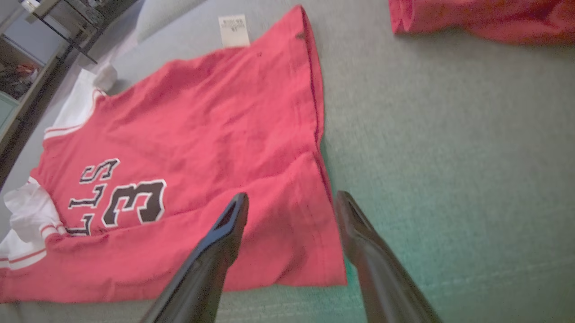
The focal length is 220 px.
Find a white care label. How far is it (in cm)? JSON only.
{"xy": [234, 31], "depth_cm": 22.3}
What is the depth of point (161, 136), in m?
0.21
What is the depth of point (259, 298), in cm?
15.8
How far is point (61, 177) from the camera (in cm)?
27.5
